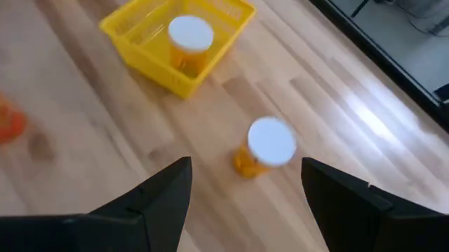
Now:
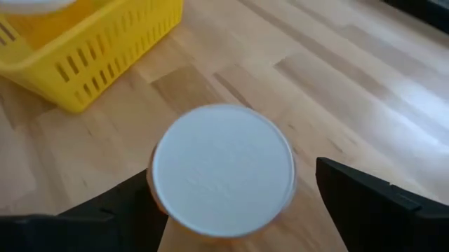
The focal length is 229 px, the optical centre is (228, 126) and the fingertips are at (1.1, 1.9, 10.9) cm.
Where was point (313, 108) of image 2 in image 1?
[308, 110]
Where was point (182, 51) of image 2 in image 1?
[236, 64]
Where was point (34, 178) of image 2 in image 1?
[171, 133]
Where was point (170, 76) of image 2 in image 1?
[232, 81]
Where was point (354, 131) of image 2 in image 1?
[328, 127]
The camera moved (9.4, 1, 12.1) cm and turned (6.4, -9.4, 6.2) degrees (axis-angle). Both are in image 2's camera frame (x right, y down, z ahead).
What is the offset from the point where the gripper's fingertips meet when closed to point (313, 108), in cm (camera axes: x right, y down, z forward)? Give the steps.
In image 1: (308, 110)
Lens distortion: small
Corrected for the turn = (308, 110) rotated by (-6.4, 9.4, -6.2) degrees = (352, 124)
Shift in x = 352 − 313 = 39 px
Pixels from centre = 352 − 228 = 124 px
Depth = (focal length × move right − pixels from centre × move ahead) ÷ shift = (229 × 9.4 − 124 × 12.1) ÷ 39 = (2152.6 − 1500.4) ÷ 39 = 652.2 ÷ 39 = 16.7 cm
Right of the camera = (x − centre x) × depth ÷ focal length = (313 − 228) × 16.7 ÷ 229 = 6.2 cm
Down from the camera = (y − centre y) × depth ÷ focal length = (108 − 126) × 16.7 ÷ 229 = -1.3 cm
Offset = (right, down, depth) − fingertips = (6.2, -1.3, 16.7) − (1.1, 1.9, 10.9) = (5.1, -3.2, 5.8) cm
Would closing now pinch that exact spot? no
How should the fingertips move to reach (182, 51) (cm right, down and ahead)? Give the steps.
In image 1: (236, 64)
Lens distortion: small
Corrected for the turn = (236, 64) rotated by (-6.4, 9.4, -6.2) degrees = (268, 87)
Shift in x = 268 − 182 = 86 px
Pixels from centre = 268 − 228 = 40 px
Depth = (focal length × move right − pixels from centre × move ahead) ÷ shift = (229 × 9.4 − 40 × 12.1) ÷ 86 = (2152.6 − 484) ÷ 86 = 1668.6 ÷ 86 = 19.4 cm
Right of the camera = (x − centre x) × depth ÷ focal length = (182 − 228) × 19.4 ÷ 229 = -3.9 cm
Down from the camera = (y − centre y) × depth ÷ focal length = (51 − 126) × 19.4 ÷ 229 = -6.4 cm
Offset = (right, down, depth) − fingertips = (-3.9, -6.4, 19.4) − (1.1, 1.9, 10.9) = (-5.0, -8.3, 8.5) cm
Would closing now pinch that exact spot? no
